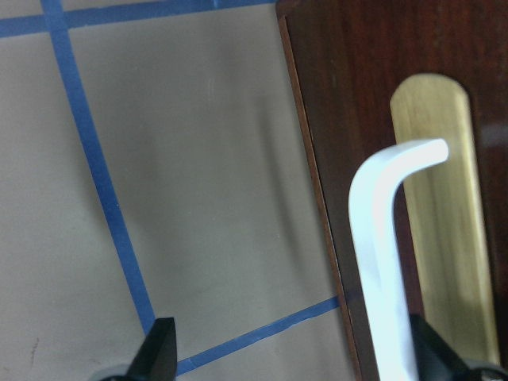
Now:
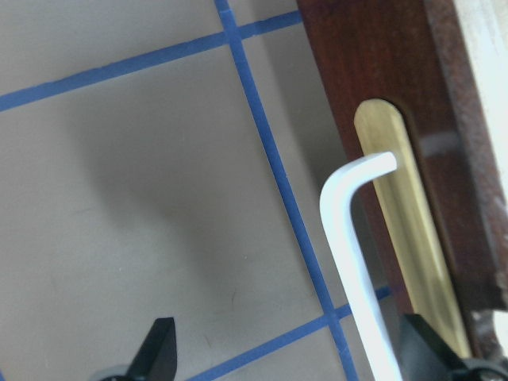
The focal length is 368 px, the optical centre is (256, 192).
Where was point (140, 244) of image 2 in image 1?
out of view
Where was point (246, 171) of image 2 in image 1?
[62, 195]
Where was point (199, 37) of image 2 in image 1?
[7, 18]
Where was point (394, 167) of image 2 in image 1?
moved
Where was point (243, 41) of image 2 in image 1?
[70, 30]
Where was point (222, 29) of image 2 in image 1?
[41, 11]
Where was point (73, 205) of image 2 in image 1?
out of view
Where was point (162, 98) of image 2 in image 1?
out of view
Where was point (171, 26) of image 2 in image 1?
out of view
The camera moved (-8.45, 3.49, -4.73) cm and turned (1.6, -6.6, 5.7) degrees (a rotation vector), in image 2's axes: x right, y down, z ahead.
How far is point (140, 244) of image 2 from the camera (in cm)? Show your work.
Same point in image 1: out of view, so can't triangulate
Estimated depth ≈ 27.1 cm
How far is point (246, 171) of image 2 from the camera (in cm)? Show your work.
Same point in image 1: (62, 195)
Lens distortion: small
With the camera's turn undone = (62, 195) rotated by (-1.6, 6.6, -5.7) degrees = (115, 221)
Shift in x = 115 - 246 = -131 px
Pixels from centre = 115 - 256 = -141 px
Depth = (focal length × move right - pixels from centre × move ahead) / shift = (368 × (-8.45) - (-141) × (-4.73)) / (-131) = (-3109.6 - 666.93) / (-131) = -3776.53 / (-131) = 28.8 cm
